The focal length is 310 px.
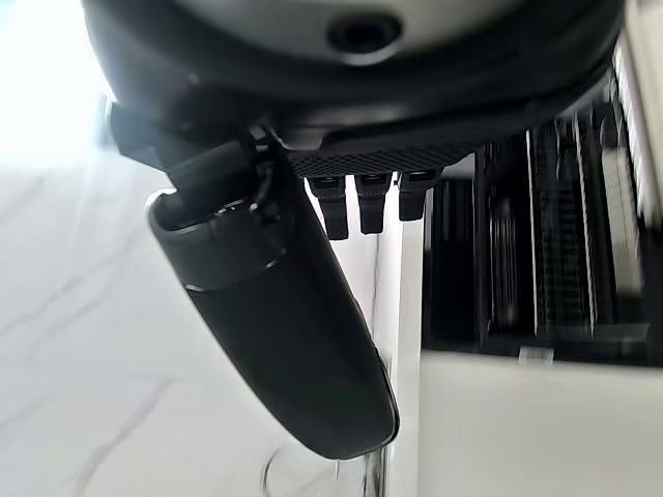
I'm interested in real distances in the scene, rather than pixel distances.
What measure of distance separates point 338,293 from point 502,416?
57.1cm

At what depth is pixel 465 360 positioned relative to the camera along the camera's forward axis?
0.53 meters

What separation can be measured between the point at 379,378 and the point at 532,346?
0.56 metres

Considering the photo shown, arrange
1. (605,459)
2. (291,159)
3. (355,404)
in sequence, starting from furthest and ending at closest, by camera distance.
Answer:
(605,459) → (355,404) → (291,159)

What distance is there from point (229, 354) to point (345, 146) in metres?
0.06

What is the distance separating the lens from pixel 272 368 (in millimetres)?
77

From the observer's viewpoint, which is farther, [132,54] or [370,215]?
[370,215]

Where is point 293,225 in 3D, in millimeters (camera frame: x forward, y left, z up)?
(66, 8, 7)

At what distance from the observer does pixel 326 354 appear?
79 millimetres

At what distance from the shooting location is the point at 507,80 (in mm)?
47

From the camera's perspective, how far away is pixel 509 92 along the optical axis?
49 millimetres

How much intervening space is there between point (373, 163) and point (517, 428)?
0.60 meters

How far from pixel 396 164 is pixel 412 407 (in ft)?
1.63

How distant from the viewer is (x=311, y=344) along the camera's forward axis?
76 mm

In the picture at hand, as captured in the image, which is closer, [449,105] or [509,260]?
[449,105]

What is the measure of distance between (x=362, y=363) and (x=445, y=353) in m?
0.51

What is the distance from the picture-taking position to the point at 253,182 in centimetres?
6.1

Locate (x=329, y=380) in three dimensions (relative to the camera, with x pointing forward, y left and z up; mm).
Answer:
(83, 0, -32)

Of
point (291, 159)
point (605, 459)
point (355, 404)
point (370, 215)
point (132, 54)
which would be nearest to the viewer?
point (132, 54)

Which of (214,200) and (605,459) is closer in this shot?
(214,200)

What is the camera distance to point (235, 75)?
0.05 meters

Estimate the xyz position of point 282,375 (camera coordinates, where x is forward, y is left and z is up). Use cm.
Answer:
(7.9, 1.2, -2.9)

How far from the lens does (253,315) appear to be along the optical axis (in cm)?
6.9
